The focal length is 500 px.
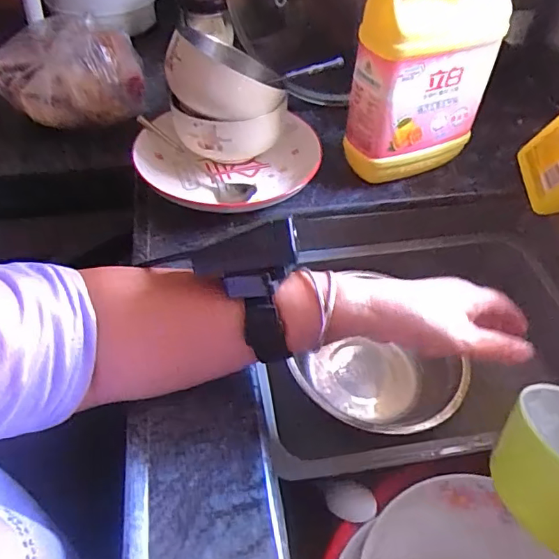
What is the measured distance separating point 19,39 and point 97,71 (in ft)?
0.394

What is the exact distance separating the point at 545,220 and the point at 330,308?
358 millimetres

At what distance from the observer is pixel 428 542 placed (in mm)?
408

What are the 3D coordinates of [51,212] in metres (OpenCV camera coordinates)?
(-0.271, -0.080, 0.594)

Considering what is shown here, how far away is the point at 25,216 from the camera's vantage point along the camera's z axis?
0.592 m

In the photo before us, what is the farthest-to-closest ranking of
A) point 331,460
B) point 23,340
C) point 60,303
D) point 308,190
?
point 308,190, point 331,460, point 60,303, point 23,340

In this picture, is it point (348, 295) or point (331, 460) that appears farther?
point (331, 460)

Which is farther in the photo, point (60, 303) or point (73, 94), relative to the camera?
point (73, 94)

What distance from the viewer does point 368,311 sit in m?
0.325

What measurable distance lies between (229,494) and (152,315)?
128mm

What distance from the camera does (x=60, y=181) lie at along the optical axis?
54.8cm

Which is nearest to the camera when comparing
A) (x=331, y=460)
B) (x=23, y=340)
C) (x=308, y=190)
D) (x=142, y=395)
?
(x=23, y=340)

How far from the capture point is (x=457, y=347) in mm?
331

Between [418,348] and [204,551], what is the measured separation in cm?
18.5

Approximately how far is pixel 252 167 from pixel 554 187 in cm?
31.3

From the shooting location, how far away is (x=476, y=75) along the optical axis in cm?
48.7

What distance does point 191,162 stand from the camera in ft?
1.769

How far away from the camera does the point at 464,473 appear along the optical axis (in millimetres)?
418

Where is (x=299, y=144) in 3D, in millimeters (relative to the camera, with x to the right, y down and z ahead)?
(22, -152, 563)

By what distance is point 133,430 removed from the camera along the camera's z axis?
35.6 cm

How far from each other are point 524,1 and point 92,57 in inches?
20.77

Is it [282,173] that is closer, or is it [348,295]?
[348,295]

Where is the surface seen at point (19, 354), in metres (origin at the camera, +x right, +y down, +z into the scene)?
(-0.141, 0.041, 0.273)
